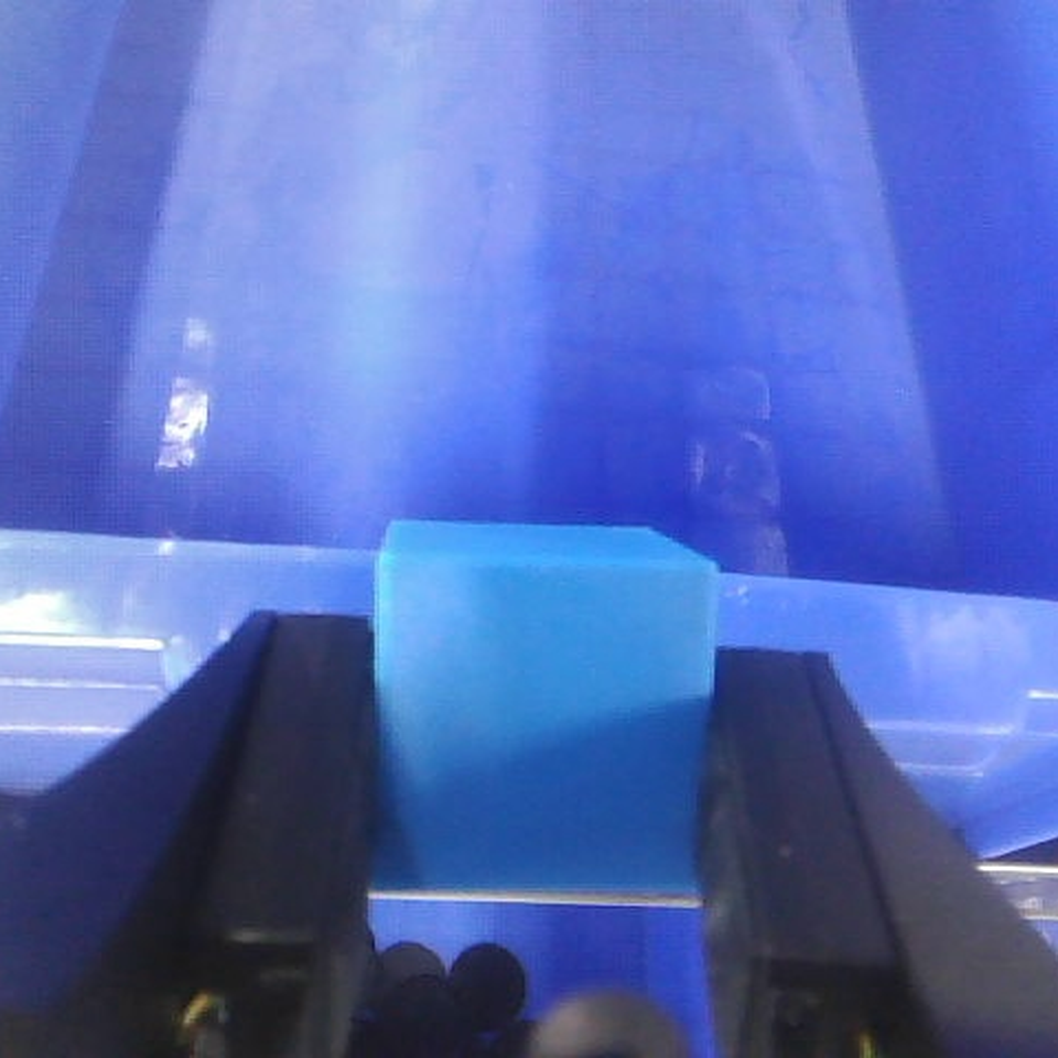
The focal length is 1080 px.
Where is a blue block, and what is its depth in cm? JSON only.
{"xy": [545, 651], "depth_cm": 10.2}
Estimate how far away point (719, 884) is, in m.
0.09
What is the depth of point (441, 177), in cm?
41.8
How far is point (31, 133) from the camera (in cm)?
35.8
